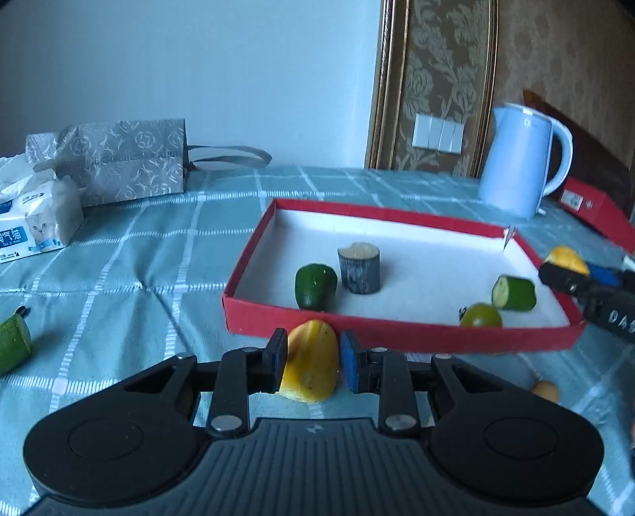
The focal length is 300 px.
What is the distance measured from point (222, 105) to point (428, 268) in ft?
1.923

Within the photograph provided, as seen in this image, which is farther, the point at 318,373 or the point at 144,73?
the point at 144,73

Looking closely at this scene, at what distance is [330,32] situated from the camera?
0.554 m

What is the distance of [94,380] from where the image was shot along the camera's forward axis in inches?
5.85

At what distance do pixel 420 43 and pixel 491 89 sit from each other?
285 mm

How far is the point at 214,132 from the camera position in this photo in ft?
2.066

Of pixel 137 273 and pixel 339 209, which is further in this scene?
pixel 339 209

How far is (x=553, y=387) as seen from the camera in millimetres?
146

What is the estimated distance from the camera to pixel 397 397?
6.9cm

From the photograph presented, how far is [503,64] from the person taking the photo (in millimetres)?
677

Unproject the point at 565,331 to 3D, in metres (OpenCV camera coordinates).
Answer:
(0.216, 0.058, 0.182)

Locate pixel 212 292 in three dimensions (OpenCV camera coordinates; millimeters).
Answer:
(-87, 24, 243)

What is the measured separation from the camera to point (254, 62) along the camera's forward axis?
1.842 ft

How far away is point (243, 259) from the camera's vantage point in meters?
0.233

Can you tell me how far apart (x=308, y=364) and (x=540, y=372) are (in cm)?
20.2

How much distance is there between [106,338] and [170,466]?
18.8 centimetres

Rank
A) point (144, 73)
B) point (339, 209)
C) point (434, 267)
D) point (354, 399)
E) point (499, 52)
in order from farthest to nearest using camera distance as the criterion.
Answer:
point (499, 52), point (144, 73), point (339, 209), point (434, 267), point (354, 399)

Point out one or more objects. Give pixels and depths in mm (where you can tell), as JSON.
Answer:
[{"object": "grey wooden stump", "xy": [359, 268], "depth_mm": 241}, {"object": "grey patterned bag", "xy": [119, 159], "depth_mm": 363}, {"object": "blue kettle", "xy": [520, 163], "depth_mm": 479}, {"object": "tissue pack", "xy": [32, 222]}, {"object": "red-rimmed white tray", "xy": [262, 306], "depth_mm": 185}, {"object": "red box", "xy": [595, 206]}]
